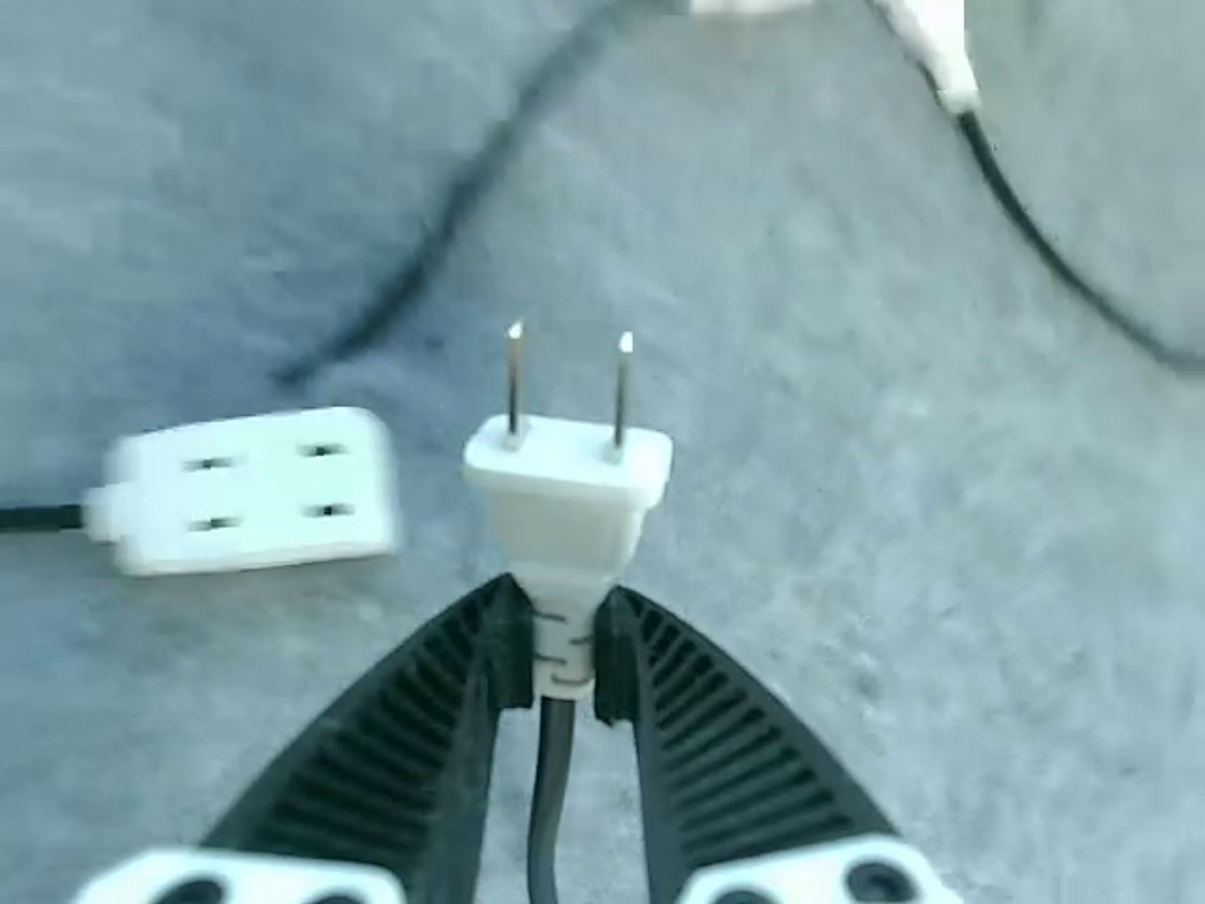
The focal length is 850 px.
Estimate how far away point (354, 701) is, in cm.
10.0
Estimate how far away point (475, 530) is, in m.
0.20
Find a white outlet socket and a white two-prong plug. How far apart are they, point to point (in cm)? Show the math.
White outlet socket: at (255, 488), depth ≈ 18.3 cm
White two-prong plug: at (565, 484), depth ≈ 11.5 cm
Difference in the image plane ≈ 6.9 cm
Depth difference = 18.3 - 11.5 = 6.8 cm
Total distance = √(difference in the image plane² + depth difference²) = √(6.9² + 6.8²) = 9.7 cm
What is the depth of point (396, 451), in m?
0.20
